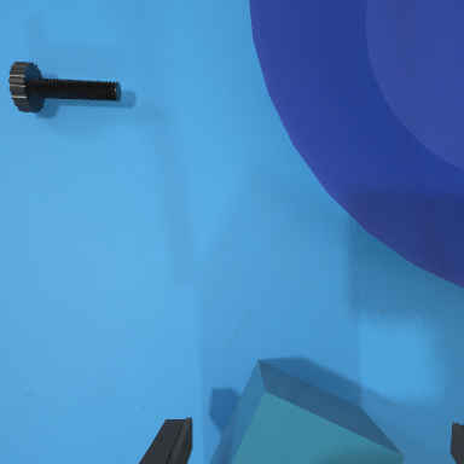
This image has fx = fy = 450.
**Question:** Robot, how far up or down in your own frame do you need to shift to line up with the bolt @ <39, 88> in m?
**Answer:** Up by 0.089 metres

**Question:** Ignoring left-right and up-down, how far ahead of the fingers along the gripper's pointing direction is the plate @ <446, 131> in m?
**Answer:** Approx. 0.048 metres

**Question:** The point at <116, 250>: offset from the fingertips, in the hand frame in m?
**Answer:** Left by 0.061 metres, up by 0.041 metres, forward by 0.032 metres

